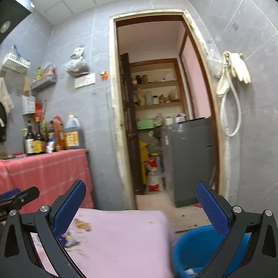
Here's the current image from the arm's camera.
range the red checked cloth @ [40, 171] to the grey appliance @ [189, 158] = 4 ft
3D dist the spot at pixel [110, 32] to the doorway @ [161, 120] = 5 ft
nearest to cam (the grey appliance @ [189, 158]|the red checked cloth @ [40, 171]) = The red checked cloth
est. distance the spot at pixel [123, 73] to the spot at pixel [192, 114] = 4 ft
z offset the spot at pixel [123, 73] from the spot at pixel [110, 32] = 3 ft
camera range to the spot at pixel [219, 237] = 1 ft
